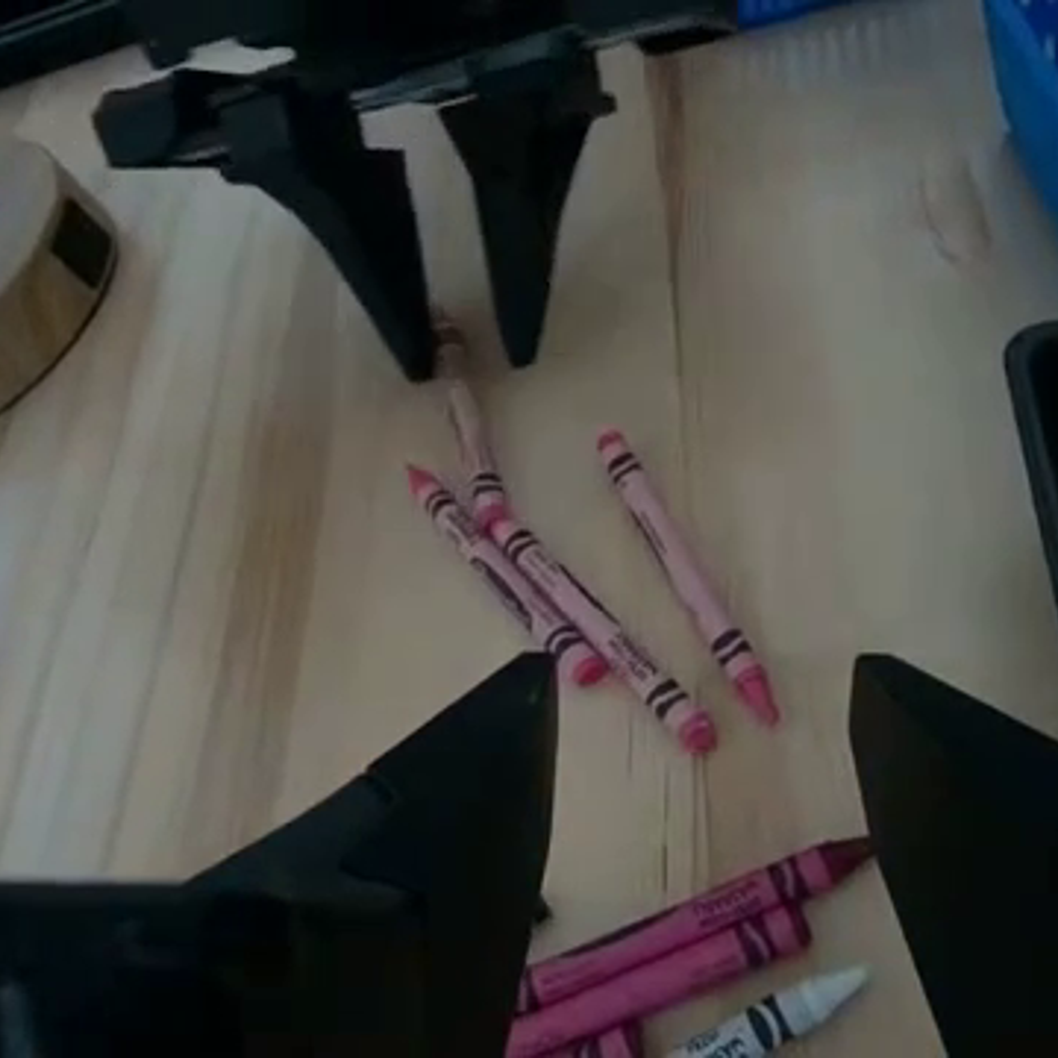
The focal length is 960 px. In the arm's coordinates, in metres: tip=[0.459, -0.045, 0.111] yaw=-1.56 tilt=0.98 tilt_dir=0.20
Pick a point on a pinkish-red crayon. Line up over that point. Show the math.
Pinkish-red crayon: at (768, 938)
Going straight down, the gripper lands at: (825, 918)
Offset right in the image ≈ -0.012 m
Offset up in the image ≈ -0.005 m
Image right, in the arm's axes = (cos(yaw), sin(yaw)) = (cos(-1.56), sin(-1.56)) = (0.011, -1.000)
Image up, in the arm's axes = (-sin(yaw), cos(yaw)) = (1.000, 0.011)
Move = offset right × image right + offset up × image up = -0.012 × (0.011, -1.000) + (-0.005) × (1.000, 0.011) = (-0.005, 0.012) m
Goal = tip + move = (0.459, -0.045) + (-0.005, 0.012) = (0.454, -0.033) m
Distance to move = √((-0.005)² + 0.012²) = 0.013 m
Lined up already (within 0.02 m)? 0.013 < 0.02, so yes
